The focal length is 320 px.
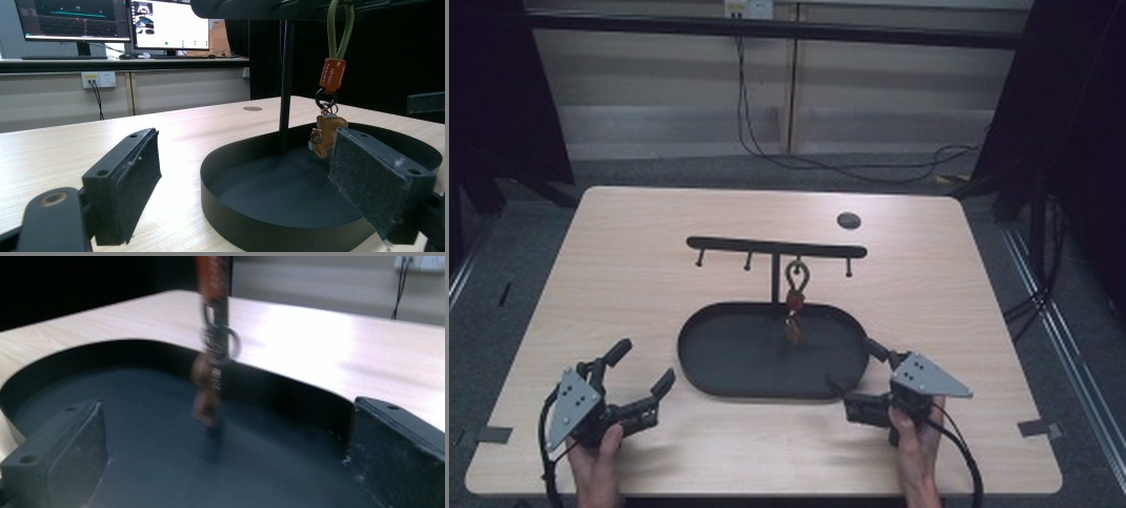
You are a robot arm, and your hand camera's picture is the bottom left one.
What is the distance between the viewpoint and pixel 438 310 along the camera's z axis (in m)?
1.25

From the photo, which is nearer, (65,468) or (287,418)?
(65,468)

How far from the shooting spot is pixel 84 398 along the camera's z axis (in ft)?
0.88

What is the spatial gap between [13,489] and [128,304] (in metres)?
0.58

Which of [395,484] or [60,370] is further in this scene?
[60,370]

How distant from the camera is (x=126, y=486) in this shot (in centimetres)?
17.5

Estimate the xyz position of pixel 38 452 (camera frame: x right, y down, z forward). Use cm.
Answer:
(-3.9, 1.5, 6.3)

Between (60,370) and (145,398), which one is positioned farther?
(60,370)

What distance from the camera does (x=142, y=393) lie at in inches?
10.91

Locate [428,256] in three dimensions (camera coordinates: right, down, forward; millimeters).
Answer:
(730, -446, 1191)

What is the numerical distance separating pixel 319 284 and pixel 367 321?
113.1 centimetres

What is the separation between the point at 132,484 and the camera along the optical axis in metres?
0.18

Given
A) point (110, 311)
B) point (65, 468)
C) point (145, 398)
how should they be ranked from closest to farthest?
point (65, 468) → point (145, 398) → point (110, 311)

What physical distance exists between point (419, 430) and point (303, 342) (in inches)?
13.04

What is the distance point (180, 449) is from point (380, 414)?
5.72 inches

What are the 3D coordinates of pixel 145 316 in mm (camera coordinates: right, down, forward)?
(-130, -111, 526)

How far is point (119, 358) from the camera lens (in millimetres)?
321

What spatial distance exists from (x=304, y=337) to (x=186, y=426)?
0.782 feet

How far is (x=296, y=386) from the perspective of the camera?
22.5cm

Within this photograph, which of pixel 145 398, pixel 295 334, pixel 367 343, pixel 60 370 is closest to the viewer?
pixel 145 398

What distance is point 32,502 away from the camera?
0.196ft

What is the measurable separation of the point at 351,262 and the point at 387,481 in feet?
4.90

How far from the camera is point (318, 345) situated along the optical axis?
0.39 meters
